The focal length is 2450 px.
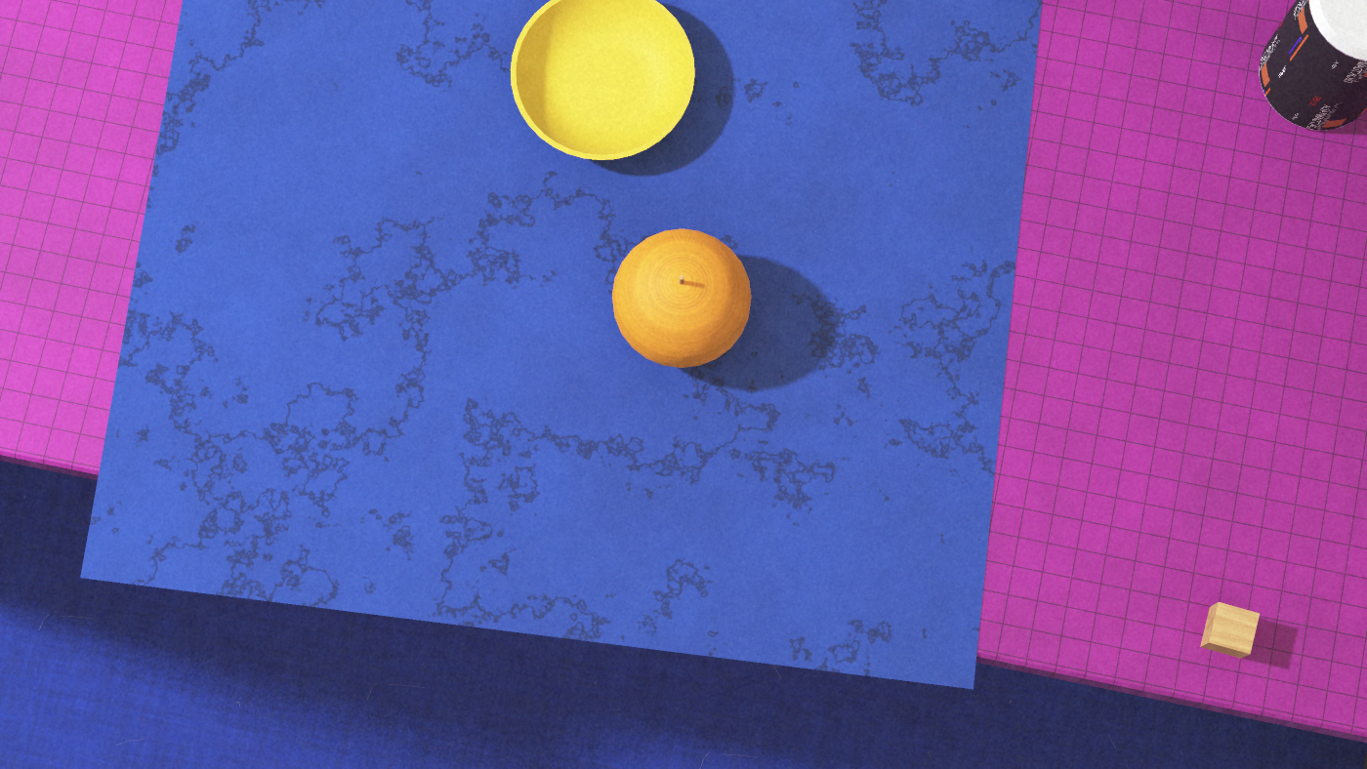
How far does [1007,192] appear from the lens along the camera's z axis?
4.468ft

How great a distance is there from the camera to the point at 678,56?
136.1 centimetres

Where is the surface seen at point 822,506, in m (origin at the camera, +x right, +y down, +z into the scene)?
(0.075, 0.066, 1.325)

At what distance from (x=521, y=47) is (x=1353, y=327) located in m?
0.483

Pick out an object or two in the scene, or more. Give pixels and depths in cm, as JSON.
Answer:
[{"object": "block", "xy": [1229, 629], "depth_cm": 128.9}]

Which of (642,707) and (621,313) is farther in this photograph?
(642,707)

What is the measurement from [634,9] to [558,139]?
8.7 cm

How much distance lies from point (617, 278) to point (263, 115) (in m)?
0.232

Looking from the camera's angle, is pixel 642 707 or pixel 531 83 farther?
pixel 642 707

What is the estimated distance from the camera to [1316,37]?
1.265 meters

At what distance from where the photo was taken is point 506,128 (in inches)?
53.94

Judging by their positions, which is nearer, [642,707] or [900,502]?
[900,502]

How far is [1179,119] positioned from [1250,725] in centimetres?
81.1

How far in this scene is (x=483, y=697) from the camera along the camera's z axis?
6.684 feet

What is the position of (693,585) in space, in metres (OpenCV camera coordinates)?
(0.005, 0.108, 1.316)

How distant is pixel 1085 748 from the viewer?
202.7cm

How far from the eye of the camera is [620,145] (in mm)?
1354

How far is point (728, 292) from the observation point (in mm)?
1287
